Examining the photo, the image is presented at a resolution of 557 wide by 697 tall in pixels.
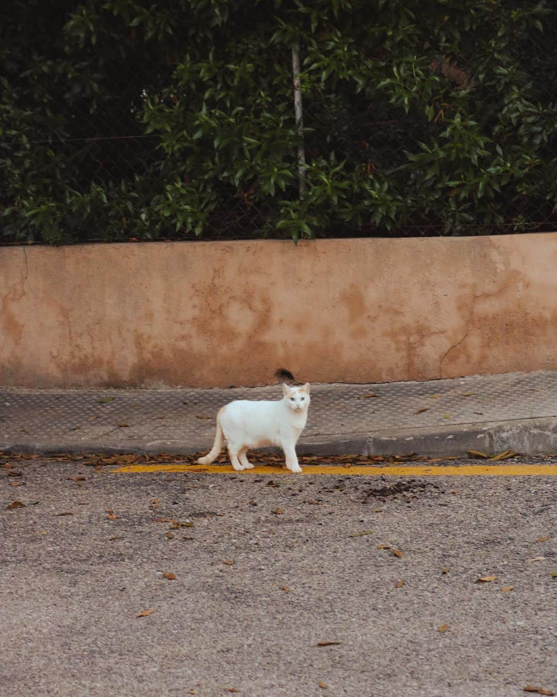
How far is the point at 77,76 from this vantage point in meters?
7.76

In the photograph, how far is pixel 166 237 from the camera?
25.3ft

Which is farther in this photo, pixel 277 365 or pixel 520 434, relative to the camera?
pixel 277 365

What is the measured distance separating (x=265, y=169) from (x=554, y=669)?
486 cm

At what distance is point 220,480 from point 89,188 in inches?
135

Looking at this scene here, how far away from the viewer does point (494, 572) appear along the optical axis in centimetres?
401

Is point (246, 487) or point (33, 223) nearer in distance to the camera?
point (246, 487)

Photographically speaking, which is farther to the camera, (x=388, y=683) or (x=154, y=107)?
(x=154, y=107)

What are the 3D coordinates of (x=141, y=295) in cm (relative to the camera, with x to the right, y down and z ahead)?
(-103, -40, 745)

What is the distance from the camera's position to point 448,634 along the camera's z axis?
3467mm

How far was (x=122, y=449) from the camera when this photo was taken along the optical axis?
6.31 meters

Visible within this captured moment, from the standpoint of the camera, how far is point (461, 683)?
3111 millimetres

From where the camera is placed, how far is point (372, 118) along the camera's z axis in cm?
746

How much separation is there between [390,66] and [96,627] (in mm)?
4958

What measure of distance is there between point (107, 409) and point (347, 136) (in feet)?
8.88

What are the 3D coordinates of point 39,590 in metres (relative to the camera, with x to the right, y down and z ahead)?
(-0.98, 0.99, 4.07)

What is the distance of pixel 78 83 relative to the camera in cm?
781

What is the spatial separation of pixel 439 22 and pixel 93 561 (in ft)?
15.9

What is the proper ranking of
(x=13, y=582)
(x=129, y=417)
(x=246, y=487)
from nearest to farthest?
1. (x=13, y=582)
2. (x=246, y=487)
3. (x=129, y=417)

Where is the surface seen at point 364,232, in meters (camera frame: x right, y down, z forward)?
(0.66, -0.88, 7.55)

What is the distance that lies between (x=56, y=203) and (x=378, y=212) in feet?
8.40

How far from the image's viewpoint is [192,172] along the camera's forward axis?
7668mm

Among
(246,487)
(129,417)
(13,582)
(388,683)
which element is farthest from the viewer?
(129,417)
